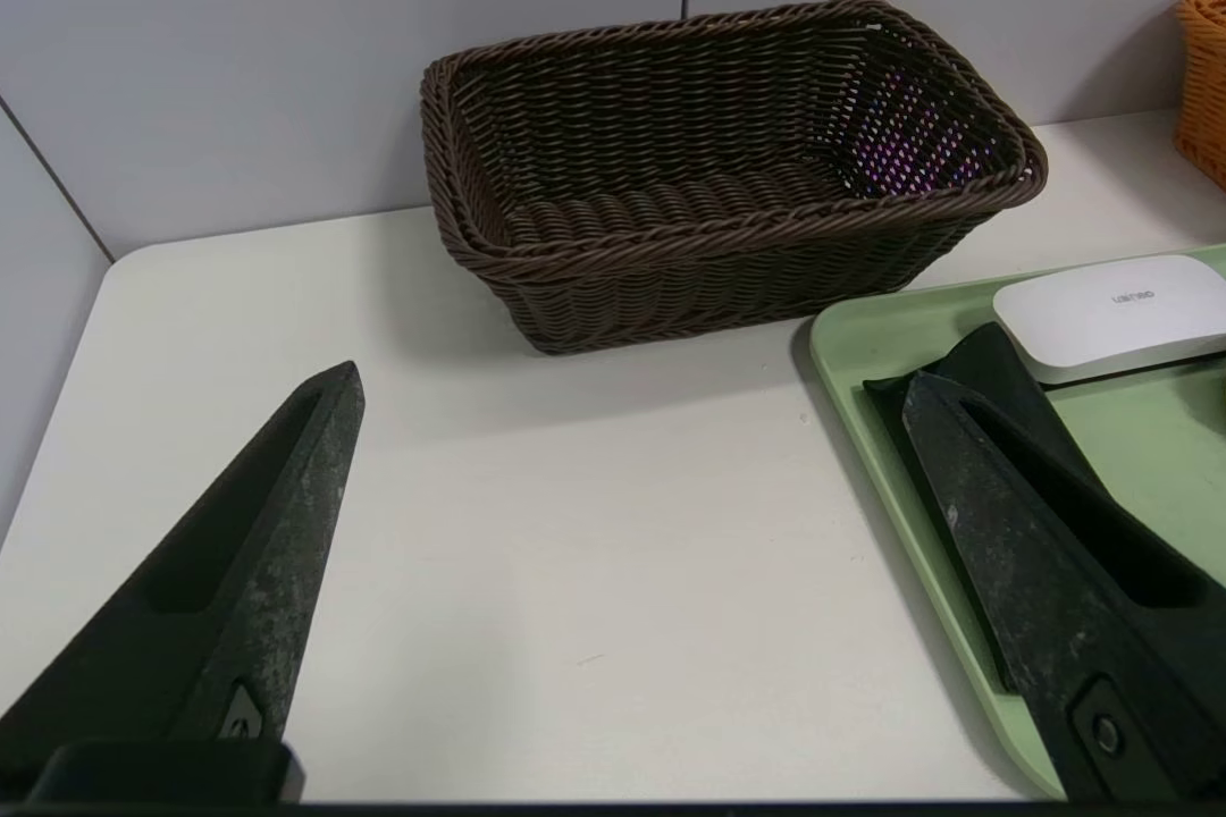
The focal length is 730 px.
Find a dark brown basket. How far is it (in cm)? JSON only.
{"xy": [710, 171], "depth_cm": 50.0}
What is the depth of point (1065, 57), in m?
0.51
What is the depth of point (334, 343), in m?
0.44
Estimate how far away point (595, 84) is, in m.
0.45
